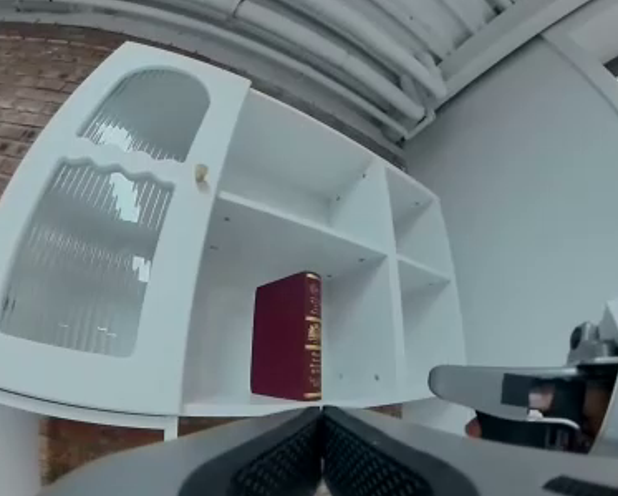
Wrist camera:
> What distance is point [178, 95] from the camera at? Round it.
0.42 meters.
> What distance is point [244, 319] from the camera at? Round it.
0.57 meters.
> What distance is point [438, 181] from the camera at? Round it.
1.21 meters.
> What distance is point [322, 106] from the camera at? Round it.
1.26 meters.
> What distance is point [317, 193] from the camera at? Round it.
0.82 meters.
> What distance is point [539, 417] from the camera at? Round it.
0.09 meters.
